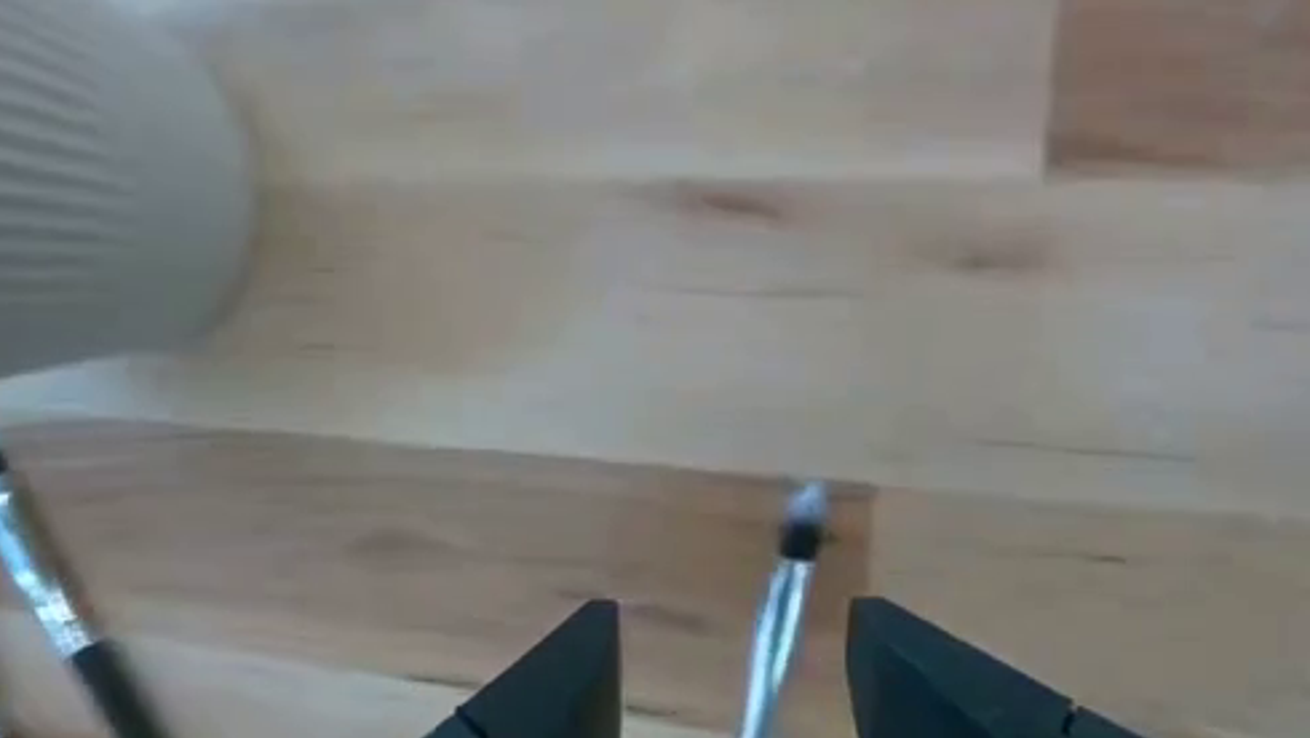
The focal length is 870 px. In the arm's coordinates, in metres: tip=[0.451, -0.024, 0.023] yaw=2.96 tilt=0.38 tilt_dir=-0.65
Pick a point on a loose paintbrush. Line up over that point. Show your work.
Loose paintbrush: pixel (755, 701)
Going straight down, the gripper lands at: (799, 564)
Offset right in the image ≈ -0.007 m
Offset up in the image ≈ -0.024 m
Image right, in the arm's axes = (cos(yaw), sin(yaw)) = (cos(2.96), sin(2.96)) = (-0.984, 0.181)
Image up, in the arm's axes = (-sin(yaw), cos(yaw)) = (-0.181, -0.984)
Move = offset right * image right + offset up * image up = -0.007 * (-0.984, 0.181) + (-0.024) * (-0.181, -0.984) = (0.011, 0.022) m
Goal = tip + move = (0.451, -0.024) + (0.011, 0.022) = (0.462, -0.002) m
Distance to move = sqrt(0.011^2 + 0.022^2) = 0.025 m
Lined up before the move (within 0.02 m)? 0.025 >= 0.02, so no
